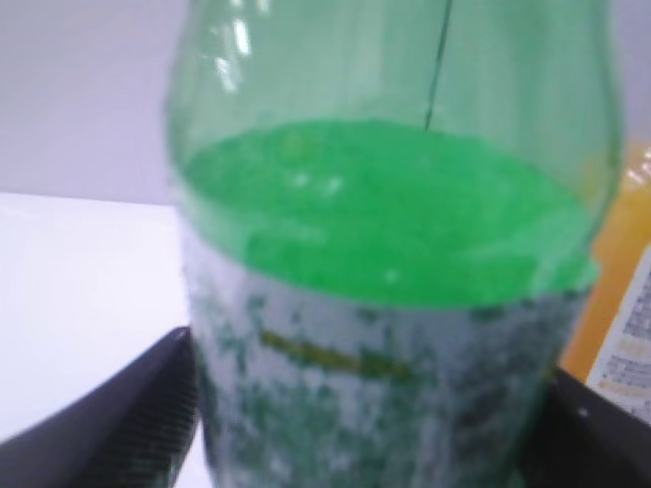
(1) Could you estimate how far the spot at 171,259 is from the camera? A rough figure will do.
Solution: approx. 311 mm
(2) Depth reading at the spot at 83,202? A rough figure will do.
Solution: approx. 364 mm
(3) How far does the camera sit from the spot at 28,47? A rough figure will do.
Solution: approx. 311 mm
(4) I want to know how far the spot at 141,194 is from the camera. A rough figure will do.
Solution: approx. 363 mm
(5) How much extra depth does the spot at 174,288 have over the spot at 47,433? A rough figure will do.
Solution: approx. 214 mm
